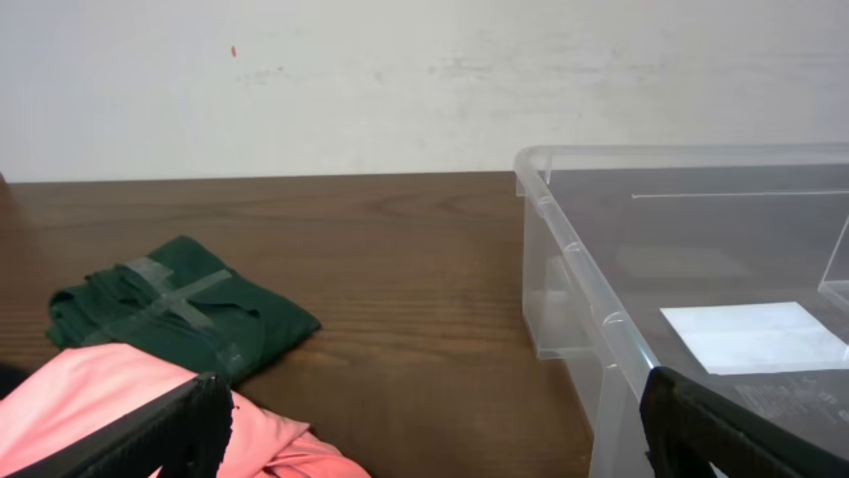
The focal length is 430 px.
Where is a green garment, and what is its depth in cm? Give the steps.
Pixel: (222, 331)
Opposite edges: (82, 284), (314, 330)
Apparent size = √((314 - 82)² + (330 - 284)²) = 237 px
Physical size ≈ 17.1 cm
Distance = focal length × physical size / apparent size = 430 × 17.1 / 237 = 31.0 cm
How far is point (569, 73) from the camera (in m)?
0.542
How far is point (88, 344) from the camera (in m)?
0.279
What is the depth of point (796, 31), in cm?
53.2
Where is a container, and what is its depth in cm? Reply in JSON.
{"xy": [670, 226], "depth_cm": 35.1}
